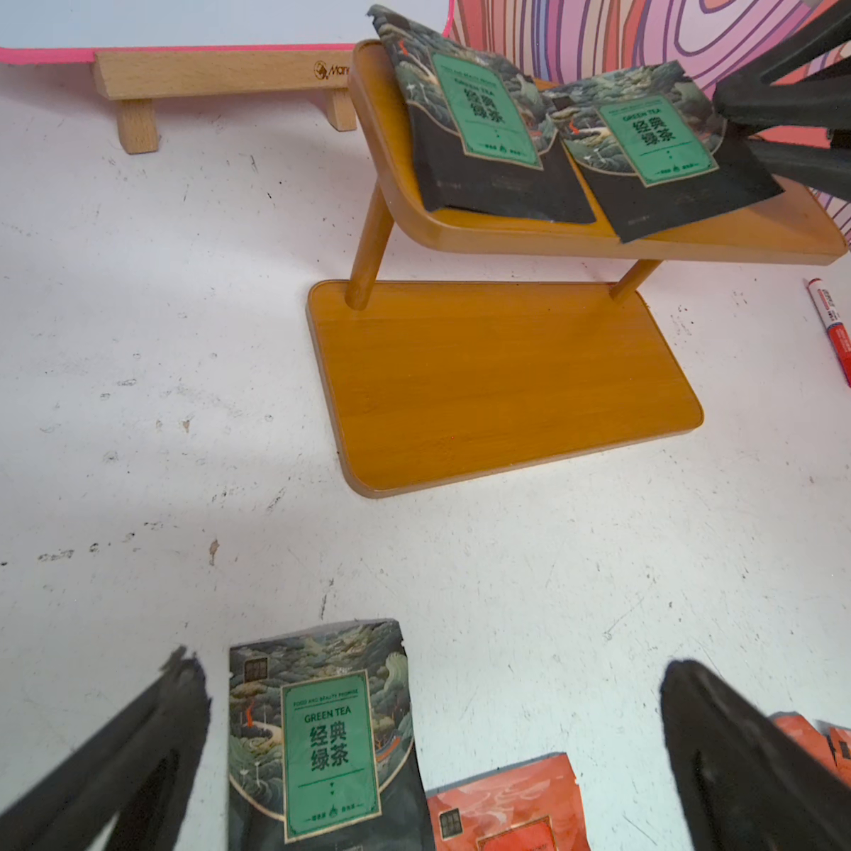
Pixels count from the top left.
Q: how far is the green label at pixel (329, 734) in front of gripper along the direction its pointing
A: 0.061 meters
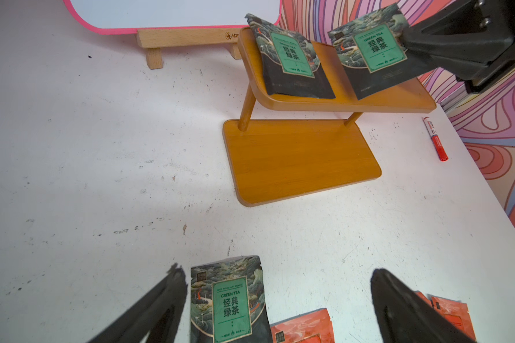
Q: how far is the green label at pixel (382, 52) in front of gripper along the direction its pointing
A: 0.166 meters
